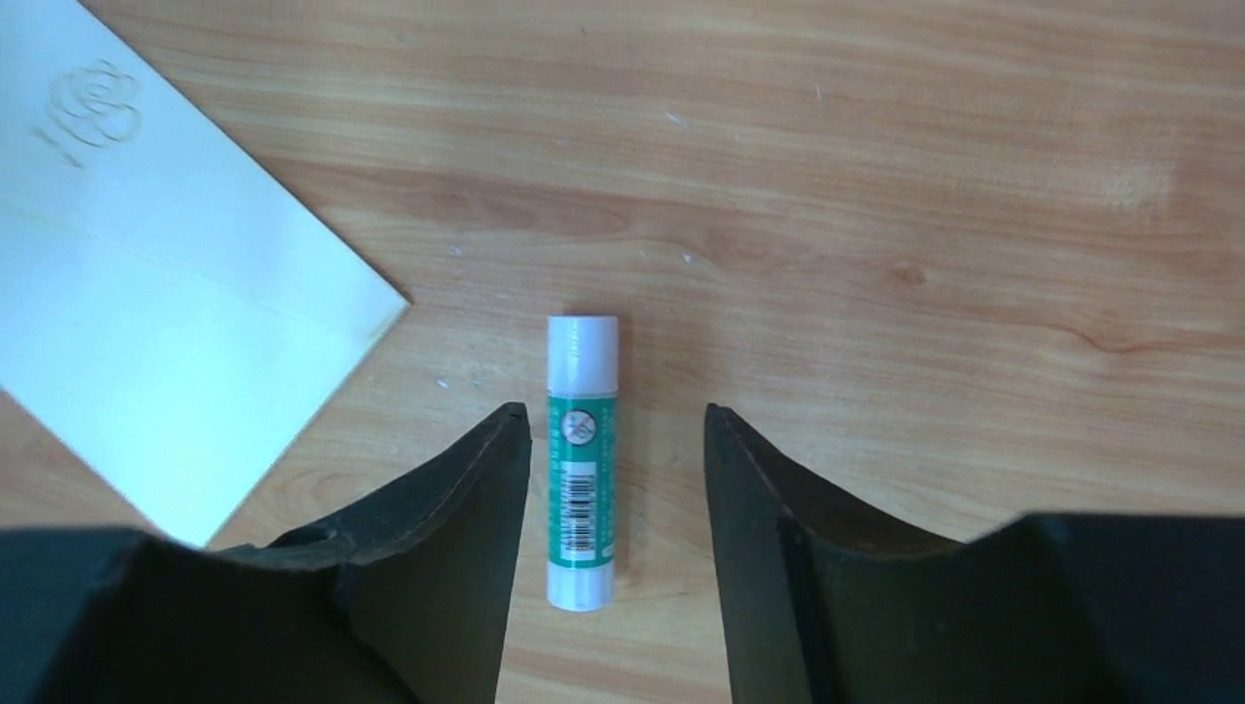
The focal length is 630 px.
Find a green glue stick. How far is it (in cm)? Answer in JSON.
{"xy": [582, 333], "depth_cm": 16.7}
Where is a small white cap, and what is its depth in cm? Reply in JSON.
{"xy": [582, 587], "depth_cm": 17.4}
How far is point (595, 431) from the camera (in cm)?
17.0
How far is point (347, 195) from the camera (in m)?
0.189
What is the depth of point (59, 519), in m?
0.202
